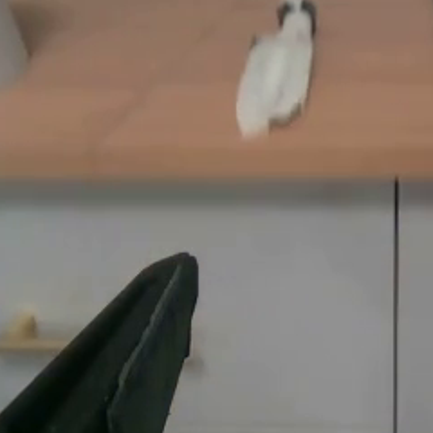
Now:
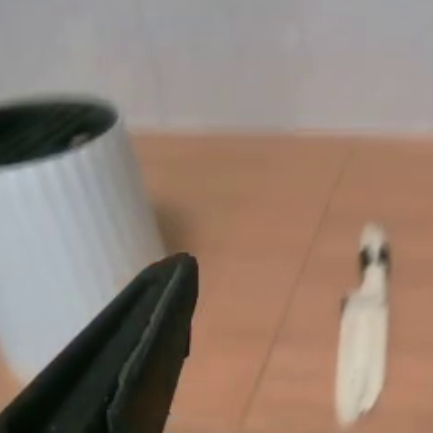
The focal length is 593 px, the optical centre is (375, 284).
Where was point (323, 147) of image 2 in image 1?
out of view
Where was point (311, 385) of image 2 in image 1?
[205, 108]
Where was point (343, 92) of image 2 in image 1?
out of view
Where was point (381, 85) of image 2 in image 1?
out of view
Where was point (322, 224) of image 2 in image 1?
[234, 7]
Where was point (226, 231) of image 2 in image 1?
[109, 17]
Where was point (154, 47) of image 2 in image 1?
out of view
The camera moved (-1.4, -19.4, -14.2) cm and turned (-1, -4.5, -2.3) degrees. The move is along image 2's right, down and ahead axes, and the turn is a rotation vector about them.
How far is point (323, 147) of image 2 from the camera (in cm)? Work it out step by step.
Match in image 1: out of view, so can't triangulate
Depth ≈ 83.1 cm
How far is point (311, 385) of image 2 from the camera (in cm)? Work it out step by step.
Match in image 1: (205, 108)
Lens distortion: small
With the camera's turn undone = (205, 108) rotated by (1, 4.5, 2.3) degrees = (261, 94)
Shift in y = 94 - 385 = -291 px
Pixels from centre = 94 - 284 = -190 px
Depth = (focal length × move down - pixels from centre × move ahead) / shift = (593 × (-19.4) - (-190) × (-14.2)) / (-291) = (-11504.2 - 2698) / (-291) = -14202.2 / (-291) = 48.8 cm
